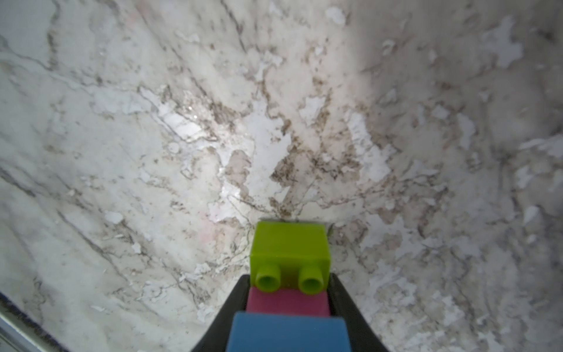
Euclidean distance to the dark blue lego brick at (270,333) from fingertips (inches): 1.5
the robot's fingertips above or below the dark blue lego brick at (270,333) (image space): above
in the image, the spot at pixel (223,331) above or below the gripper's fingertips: below
